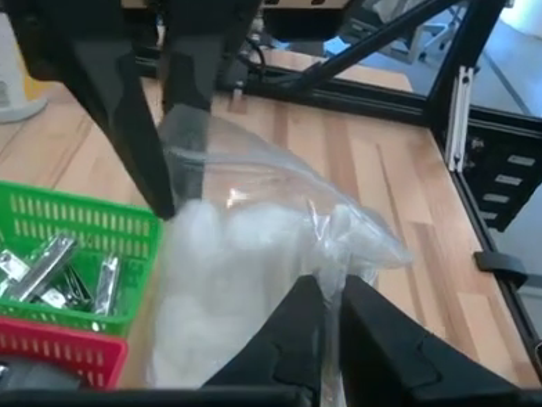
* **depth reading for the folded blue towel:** Can't see any folded blue towel.
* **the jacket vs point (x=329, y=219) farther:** Not in view.
